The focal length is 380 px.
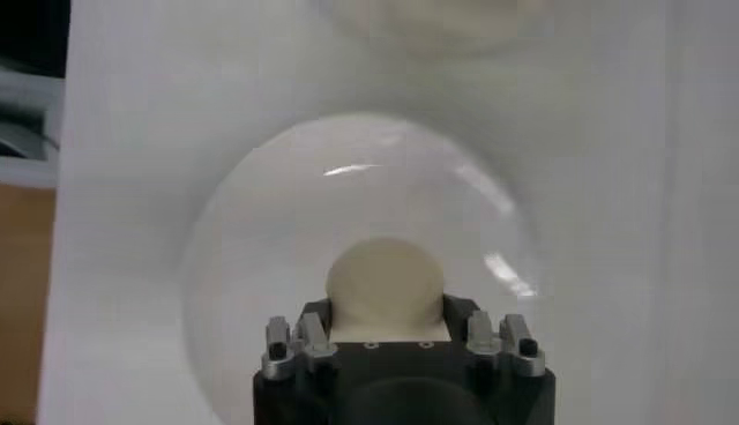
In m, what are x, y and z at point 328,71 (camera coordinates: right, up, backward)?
(-0.041, 0.133, -0.349)

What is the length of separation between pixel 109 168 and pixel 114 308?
0.382 ft

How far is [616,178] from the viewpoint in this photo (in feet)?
1.344

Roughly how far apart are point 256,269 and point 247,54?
0.618ft

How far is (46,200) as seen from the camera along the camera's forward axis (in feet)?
3.184

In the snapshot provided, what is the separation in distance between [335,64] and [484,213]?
0.195m

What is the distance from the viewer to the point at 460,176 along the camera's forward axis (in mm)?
354

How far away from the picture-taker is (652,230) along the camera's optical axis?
41.8 centimetres

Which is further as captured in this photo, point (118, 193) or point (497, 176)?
point (497, 176)

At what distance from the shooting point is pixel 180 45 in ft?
1.065

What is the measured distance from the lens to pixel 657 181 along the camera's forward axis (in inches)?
16.52

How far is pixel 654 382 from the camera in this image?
0.416 meters

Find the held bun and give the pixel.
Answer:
[382, 281]

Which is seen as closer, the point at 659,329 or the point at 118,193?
the point at 118,193

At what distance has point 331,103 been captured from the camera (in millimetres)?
349

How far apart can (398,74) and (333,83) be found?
64 mm

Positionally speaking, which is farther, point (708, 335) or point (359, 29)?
point (708, 335)

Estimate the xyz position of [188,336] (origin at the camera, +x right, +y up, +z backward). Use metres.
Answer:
(-0.156, -0.101, -0.321)
